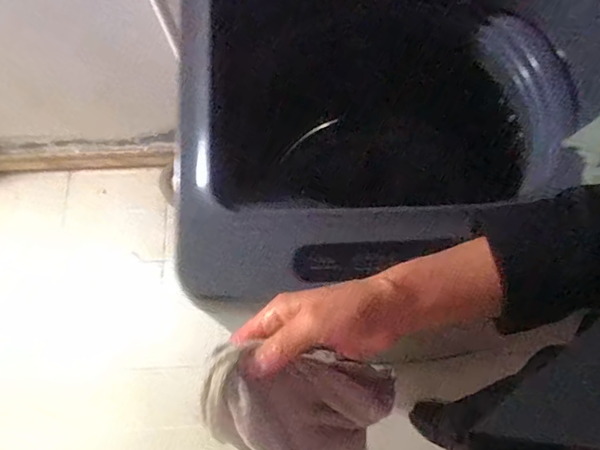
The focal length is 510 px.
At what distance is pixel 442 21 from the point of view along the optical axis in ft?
2.30

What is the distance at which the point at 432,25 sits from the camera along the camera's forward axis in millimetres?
710

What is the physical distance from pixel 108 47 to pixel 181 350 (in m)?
0.77

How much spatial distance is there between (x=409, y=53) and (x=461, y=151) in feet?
0.68

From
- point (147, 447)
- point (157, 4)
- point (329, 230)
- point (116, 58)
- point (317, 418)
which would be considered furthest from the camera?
point (147, 447)

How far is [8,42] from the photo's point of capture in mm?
1054

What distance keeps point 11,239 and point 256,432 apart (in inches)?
53.07

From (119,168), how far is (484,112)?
103.6cm

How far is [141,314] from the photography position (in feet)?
4.59

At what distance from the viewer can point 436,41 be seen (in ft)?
2.41

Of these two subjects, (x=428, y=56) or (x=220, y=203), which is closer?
(x=220, y=203)

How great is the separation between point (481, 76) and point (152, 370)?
1.10 metres

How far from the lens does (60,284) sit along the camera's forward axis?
1455mm

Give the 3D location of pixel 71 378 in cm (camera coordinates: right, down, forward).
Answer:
(-60.0, 40.5, 135.8)

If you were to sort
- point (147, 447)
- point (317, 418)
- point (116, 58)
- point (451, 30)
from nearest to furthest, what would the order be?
point (317, 418), point (451, 30), point (116, 58), point (147, 447)

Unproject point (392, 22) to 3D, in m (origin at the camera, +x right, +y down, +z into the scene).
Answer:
(0.137, -0.296, 0.748)

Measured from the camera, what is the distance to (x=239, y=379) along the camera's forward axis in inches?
13.35

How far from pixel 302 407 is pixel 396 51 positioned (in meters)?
0.60

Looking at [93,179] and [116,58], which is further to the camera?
[93,179]

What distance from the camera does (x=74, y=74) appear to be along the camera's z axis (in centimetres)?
114.6

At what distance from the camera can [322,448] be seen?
1.218 ft

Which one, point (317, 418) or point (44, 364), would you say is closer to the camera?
point (317, 418)

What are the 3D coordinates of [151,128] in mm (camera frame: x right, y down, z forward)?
(-379, -245, 1328)
